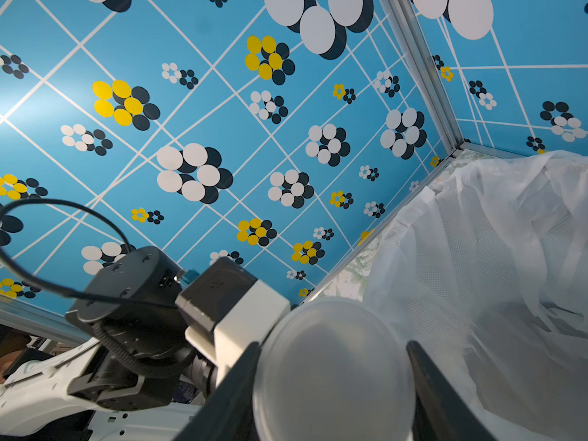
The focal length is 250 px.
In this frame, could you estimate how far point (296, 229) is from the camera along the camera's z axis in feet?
2.227

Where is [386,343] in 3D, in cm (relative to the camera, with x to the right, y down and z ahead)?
(3.2, 3.9, 8.2)

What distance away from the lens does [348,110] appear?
572mm

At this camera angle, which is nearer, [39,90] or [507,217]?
[507,217]

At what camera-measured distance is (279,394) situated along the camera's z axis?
0.081 metres

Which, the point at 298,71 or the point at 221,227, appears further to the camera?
the point at 221,227

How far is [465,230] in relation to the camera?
26.9cm

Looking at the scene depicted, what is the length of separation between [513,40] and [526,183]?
0.318m

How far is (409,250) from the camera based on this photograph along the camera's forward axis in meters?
0.259

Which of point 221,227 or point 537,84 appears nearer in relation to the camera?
point 537,84

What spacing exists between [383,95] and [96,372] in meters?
0.659

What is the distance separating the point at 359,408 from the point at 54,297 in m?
0.768

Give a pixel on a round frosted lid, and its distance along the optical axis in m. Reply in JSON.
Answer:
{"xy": [334, 382], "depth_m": 0.081}

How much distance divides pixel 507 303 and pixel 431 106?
1.585ft

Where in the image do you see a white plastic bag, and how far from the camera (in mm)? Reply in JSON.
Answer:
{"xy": [532, 267], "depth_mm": 269}

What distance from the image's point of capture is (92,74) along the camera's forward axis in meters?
0.468

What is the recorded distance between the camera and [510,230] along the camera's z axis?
0.246m

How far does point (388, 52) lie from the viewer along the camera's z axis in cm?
53.7

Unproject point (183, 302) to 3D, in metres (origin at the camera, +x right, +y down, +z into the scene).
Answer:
(-0.049, 0.035, 0.120)
